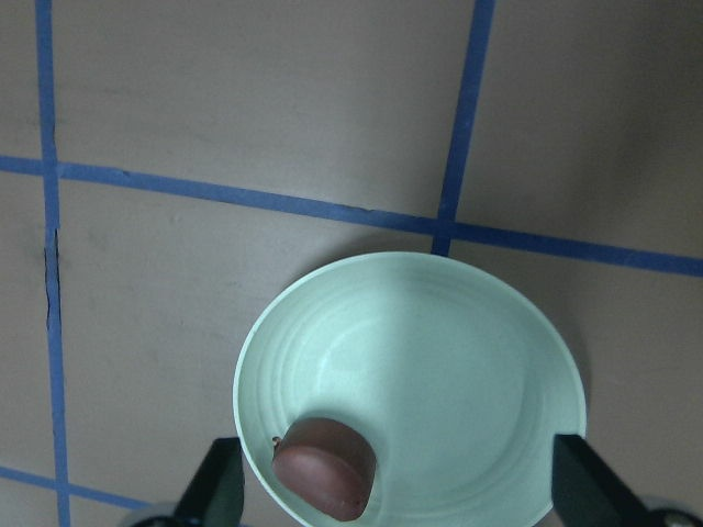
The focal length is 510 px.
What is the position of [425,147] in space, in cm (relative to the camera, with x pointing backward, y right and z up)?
(-27.3, 3.7, 6.2)

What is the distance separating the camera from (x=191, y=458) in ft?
1.15

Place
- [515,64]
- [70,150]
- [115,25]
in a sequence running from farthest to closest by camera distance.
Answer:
[70,150]
[115,25]
[515,64]

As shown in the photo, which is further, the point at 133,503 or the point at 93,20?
the point at 133,503

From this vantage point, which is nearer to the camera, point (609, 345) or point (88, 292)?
point (609, 345)

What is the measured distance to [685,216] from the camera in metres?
0.26

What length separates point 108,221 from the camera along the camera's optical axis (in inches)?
12.33

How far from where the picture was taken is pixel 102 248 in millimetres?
319

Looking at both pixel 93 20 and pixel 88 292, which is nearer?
pixel 93 20

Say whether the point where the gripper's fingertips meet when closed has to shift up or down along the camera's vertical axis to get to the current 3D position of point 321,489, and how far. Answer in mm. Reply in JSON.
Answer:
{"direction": "down", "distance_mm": 72}

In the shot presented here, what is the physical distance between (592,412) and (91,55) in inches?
13.96

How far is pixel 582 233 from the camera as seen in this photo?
0.892ft

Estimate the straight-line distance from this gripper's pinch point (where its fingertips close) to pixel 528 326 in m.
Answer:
0.14

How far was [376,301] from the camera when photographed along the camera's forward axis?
296 millimetres

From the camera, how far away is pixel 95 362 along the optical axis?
0.34 meters

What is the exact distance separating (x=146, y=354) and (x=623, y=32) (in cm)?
33.0

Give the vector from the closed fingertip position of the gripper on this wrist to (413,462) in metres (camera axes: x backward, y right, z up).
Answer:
(-0.162, 0.024, -0.069)

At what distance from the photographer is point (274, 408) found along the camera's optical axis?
1.056 ft

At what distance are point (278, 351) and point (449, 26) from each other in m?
0.20

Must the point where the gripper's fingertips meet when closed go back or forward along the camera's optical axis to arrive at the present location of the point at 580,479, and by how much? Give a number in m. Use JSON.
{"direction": "back", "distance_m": 0.034}

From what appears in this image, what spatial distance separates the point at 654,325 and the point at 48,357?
15.03 inches

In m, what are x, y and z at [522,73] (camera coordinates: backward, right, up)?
(-0.256, 0.084, 0.096)

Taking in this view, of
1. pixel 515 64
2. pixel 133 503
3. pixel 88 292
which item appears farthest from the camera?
pixel 133 503

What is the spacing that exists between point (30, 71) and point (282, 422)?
0.26 metres

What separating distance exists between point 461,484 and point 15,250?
1.061 ft

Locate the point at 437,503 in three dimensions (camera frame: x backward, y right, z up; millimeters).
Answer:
(-324, 52, -154)

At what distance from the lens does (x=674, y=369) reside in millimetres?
283
